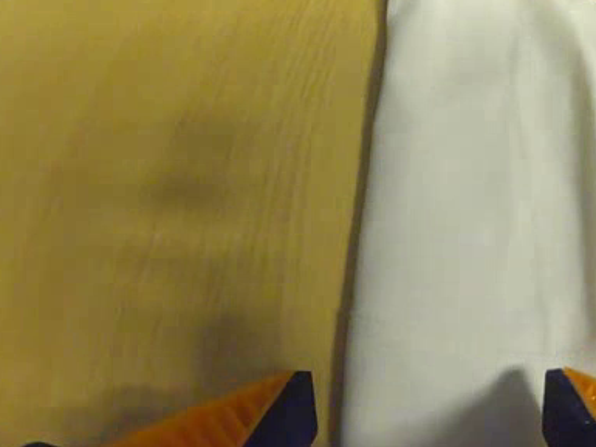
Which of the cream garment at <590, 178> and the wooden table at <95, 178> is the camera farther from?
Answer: the wooden table
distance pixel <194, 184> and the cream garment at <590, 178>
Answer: roughly 17.0 centimetres
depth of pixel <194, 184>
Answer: roughly 21.5 centimetres
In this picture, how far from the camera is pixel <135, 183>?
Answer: roughly 22.0 centimetres
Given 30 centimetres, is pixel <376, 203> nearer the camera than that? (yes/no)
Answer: yes
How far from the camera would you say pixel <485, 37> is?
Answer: roughly 22.4 centimetres
